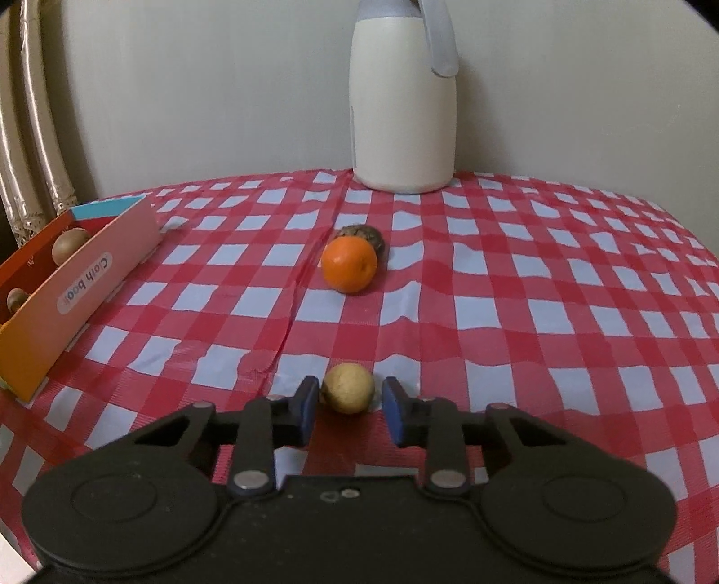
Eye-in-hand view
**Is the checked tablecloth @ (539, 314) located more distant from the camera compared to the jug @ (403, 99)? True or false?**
false

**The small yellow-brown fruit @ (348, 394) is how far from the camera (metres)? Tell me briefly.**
The small yellow-brown fruit @ (348, 394) has a depth from the camera of 0.148 metres.

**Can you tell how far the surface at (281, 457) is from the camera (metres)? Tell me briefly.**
From where the picture was taken, the surface at (281, 457) is about 0.145 metres away.

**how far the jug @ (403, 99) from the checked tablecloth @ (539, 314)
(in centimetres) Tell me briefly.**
The jug @ (403, 99) and the checked tablecloth @ (539, 314) sit about 25.2 centimetres from each other.

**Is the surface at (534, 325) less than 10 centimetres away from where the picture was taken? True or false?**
false

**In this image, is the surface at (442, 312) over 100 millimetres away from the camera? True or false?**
true

